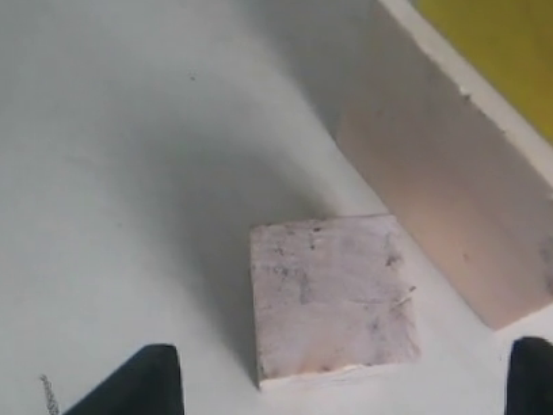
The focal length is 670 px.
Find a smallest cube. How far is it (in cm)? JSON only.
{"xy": [334, 312], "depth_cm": 16.5}
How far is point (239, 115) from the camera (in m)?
0.23
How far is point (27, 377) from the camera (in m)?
0.19
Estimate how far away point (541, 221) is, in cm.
15.0
